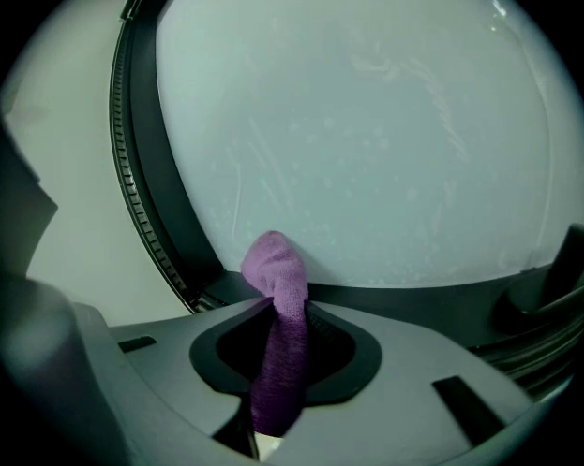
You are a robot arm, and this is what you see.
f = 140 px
Tell me the distance from the viewpoint to the spot at pixel [311, 289]. The scene depth at the spot at pixel [311, 289] is 14.2 cm.
The spot at pixel [363, 309] and the spot at pixel [273, 302]: distance? The estimated distance from the spot at pixel [273, 302] to the spot at pixel [363, 309] is 8.7 cm.
what is distance between the fuzzy purple cloth seen at [273, 268] and the spot at pixel [195, 231]
Not visible? Then just say 'can't see it'. The direct distance between the fuzzy purple cloth seen at [273, 268] and the spot at pixel [195, 231] works out to 16.6 cm.
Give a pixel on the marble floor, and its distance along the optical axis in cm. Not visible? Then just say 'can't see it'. can't see it
